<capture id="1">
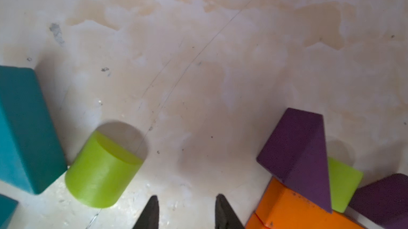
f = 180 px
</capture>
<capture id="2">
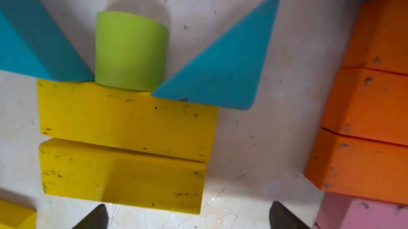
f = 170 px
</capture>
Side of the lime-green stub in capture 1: right.
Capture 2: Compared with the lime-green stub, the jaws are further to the right in the image.
